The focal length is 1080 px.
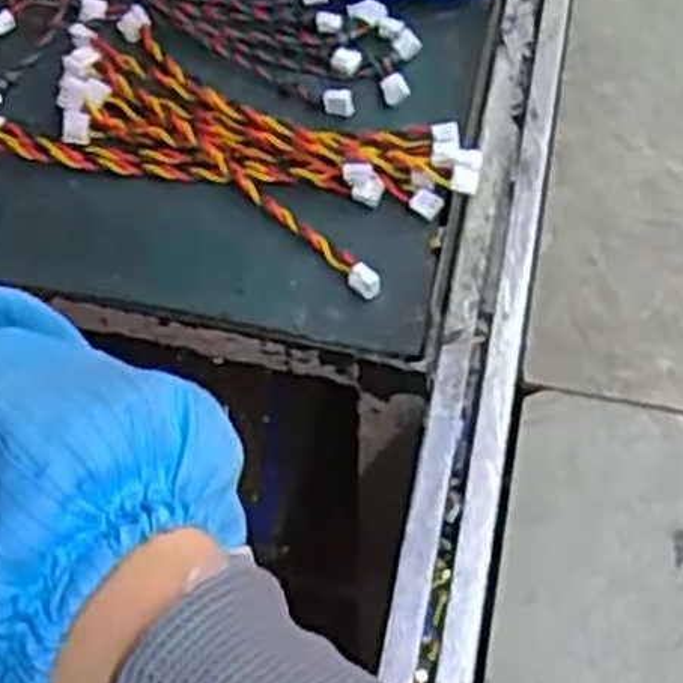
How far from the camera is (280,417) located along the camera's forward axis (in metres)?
1.07

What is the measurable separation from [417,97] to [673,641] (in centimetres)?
31.4

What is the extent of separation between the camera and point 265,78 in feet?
2.04

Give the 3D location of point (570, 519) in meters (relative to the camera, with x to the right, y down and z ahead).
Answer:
(0.107, 0.082, 0.513)

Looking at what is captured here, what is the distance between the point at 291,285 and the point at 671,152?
0.754 feet

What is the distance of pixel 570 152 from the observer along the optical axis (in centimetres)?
62.3

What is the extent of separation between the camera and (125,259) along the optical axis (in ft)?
1.84

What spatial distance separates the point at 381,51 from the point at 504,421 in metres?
0.23

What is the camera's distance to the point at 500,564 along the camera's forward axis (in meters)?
0.51

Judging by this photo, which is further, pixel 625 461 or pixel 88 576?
pixel 625 461

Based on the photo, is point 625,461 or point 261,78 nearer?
point 625,461

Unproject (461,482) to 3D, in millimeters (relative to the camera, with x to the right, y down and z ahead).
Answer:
(58, 67, 534)

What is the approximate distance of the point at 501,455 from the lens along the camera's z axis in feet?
1.75

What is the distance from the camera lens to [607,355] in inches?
21.72

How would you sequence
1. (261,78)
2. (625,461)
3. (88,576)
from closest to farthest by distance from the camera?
(88,576), (625,461), (261,78)

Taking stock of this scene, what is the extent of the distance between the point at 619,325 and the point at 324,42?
0.24m

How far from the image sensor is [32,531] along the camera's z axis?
246 millimetres

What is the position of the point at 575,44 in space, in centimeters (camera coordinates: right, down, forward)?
(14.8, -18.8, 66.6)

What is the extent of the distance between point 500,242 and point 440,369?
87 mm

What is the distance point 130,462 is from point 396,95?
15.63 inches

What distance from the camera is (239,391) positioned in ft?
2.79

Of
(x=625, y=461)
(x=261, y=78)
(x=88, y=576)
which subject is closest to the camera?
(x=88, y=576)
